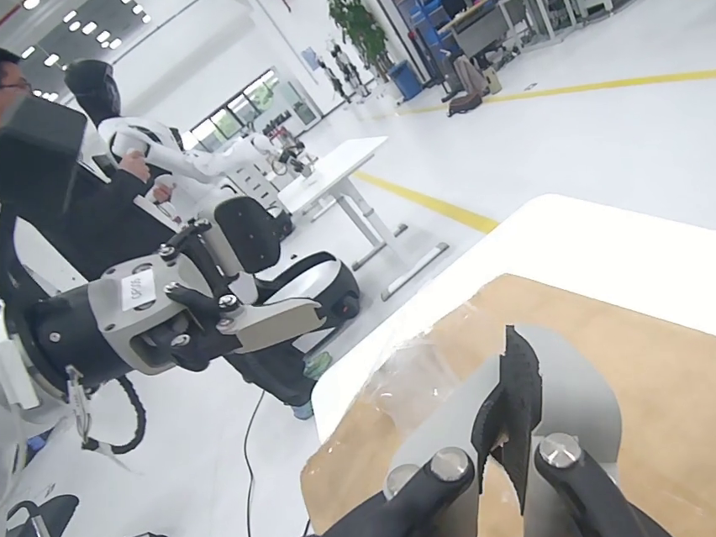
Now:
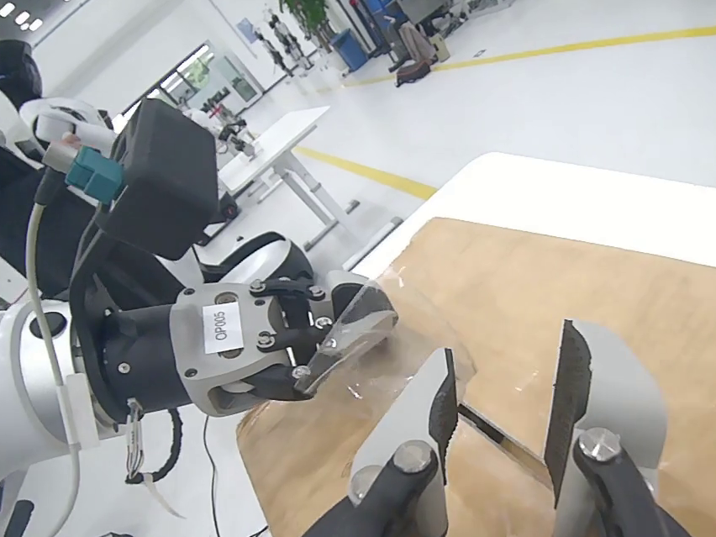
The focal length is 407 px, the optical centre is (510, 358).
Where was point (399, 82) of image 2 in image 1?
[451, 112]
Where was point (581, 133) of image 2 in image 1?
[629, 167]
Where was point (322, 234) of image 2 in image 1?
[370, 255]
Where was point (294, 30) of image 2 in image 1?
[354, 60]
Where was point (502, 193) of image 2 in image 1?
[560, 236]
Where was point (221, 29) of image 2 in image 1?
[286, 56]
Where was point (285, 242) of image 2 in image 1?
[335, 262]
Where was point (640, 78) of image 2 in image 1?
[691, 115]
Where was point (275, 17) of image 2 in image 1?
[337, 47]
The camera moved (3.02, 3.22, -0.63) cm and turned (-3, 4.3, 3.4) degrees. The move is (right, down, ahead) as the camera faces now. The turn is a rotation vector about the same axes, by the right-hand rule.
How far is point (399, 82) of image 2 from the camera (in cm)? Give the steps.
In image 1: (451, 112)
Lens distortion: too large to triangulate
Depth ≈ 404.2 cm
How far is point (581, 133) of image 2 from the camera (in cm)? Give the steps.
In image 1: (629, 167)
Lens distortion: small
Corrected for the turn = (629, 167) rotated by (3, -4.3, -3.4) degrees = (587, 138)
Shift in x = 587 − 581 = 6 px, too small to triangulate
Depth ≈ 187.8 cm
